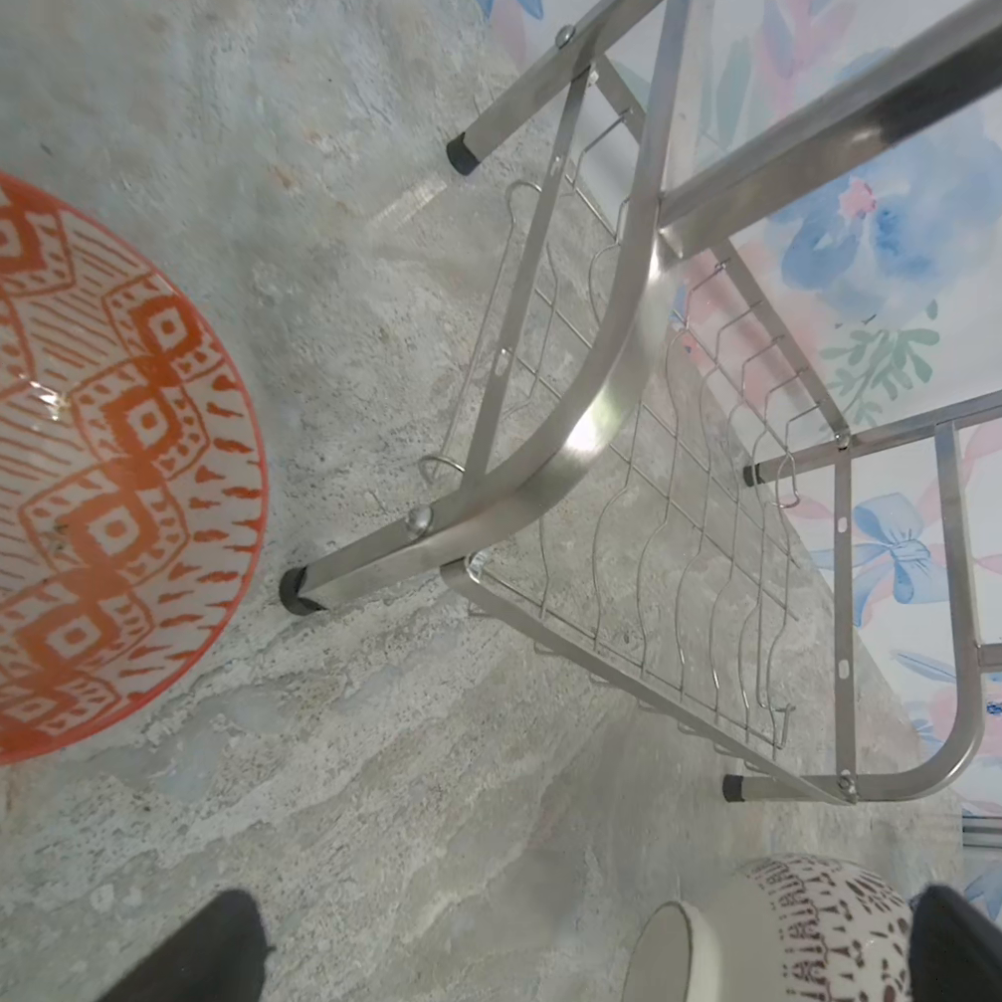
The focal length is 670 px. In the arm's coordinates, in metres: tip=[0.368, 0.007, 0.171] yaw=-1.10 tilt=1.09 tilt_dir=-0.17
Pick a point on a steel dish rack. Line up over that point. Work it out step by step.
Steel dish rack: at (666, 443)
Where the gripper would land: (158, 858)
Error right in the image ≈ 0.268 m
Error up in the image ≈ 0.223 m
Image right, in the arm's axes = (cos(yaw), sin(yaw)) = (cos(-1.10), sin(-1.10)) = (0.454, -0.891)
Image up, in the arm's axes = (-sin(yaw), cos(yaw)) = (0.891, 0.454)
Move = error right * image right + error up * image up = 0.268 * (0.454, -0.891) + 0.223 * (0.891, 0.454) = (0.320, -0.138) m
New position = tip + move = (0.368, 0.007) + (0.320, -0.138) = (0.688, -0.131) m
Length of the move = sqrt(0.320^2 + (-0.138)^2) = 0.348 m
Lined up before the move (within 0.02 m)? 0.348 >= 0.02, so no
